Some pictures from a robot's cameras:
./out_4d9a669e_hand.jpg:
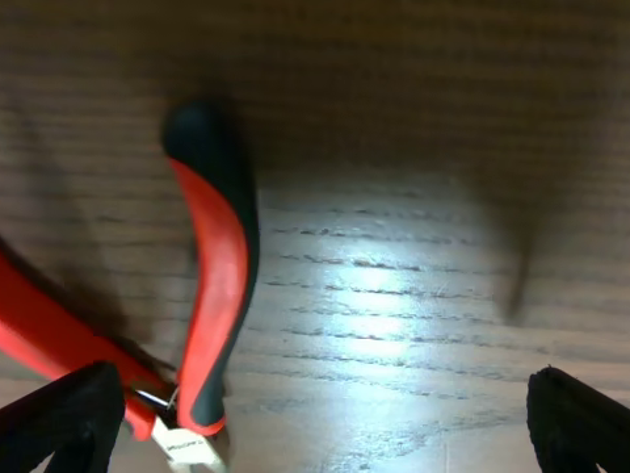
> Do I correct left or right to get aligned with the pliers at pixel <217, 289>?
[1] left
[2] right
[1]
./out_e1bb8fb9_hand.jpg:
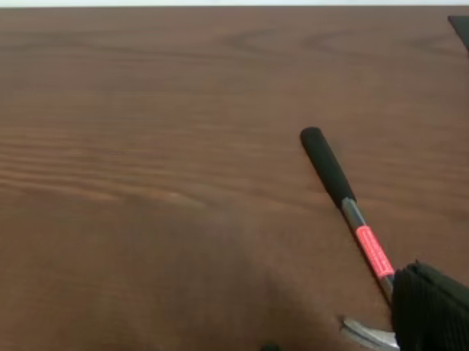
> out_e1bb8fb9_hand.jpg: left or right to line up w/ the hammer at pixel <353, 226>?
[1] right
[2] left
[1]
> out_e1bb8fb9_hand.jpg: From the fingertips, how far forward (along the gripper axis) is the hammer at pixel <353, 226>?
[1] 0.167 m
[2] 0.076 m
[1]
